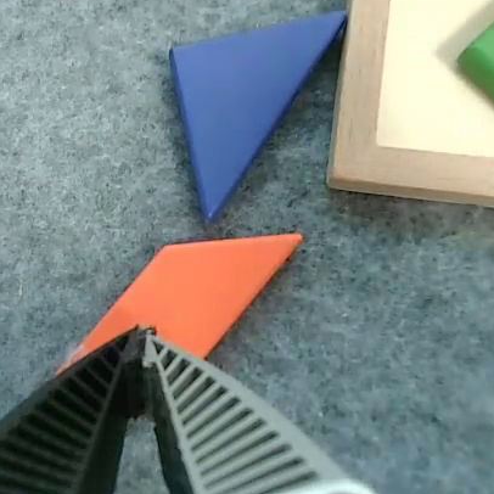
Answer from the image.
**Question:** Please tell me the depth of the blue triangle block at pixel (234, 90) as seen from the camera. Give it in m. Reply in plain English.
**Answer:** It's roughly 0.140 m from the lens.

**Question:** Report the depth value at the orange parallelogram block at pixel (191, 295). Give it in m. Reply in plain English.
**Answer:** Its depth is about 0.132 m.

